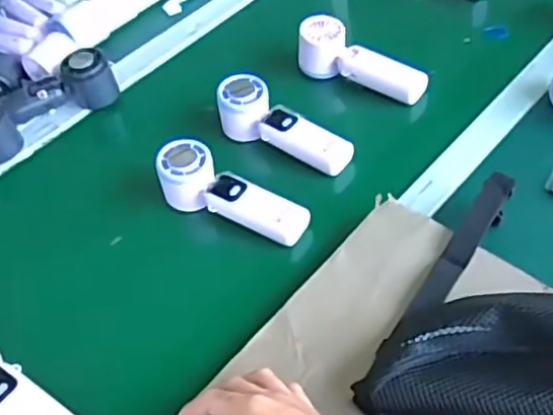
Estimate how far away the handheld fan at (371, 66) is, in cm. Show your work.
Endpoints: (298, 40), (428, 77)
Actual span: about 16.1 cm
Span in the image = sqrt((428 - 298)^2 + (77 - 40)^2) = 135 px
Focal length: about 660 px
Distance from the camera = focal length * actual span / span in the image = 660 * 16.1 / 135 = 78.7 cm
